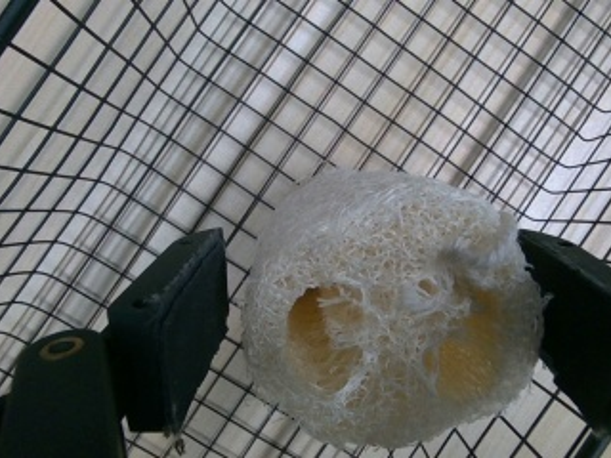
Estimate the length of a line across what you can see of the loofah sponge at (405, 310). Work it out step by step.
True size ≈ 5.4 cm
Opposite edges: (247, 300), (539, 320)
Size in pixels = √((539 − 247)² + (320 − 300)²) = 293 px
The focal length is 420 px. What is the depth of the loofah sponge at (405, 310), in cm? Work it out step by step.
Distance = focal length × true size / size in pixels = 420 × 5.4 / 293 = 7.7 cm
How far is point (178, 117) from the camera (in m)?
0.153
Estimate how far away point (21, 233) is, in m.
0.150
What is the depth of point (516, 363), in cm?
8.3
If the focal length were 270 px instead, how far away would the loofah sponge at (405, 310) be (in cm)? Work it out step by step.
Distance = focal length × true size / size in pixels = 270 × 5.4 / 293 = 5.0 cm
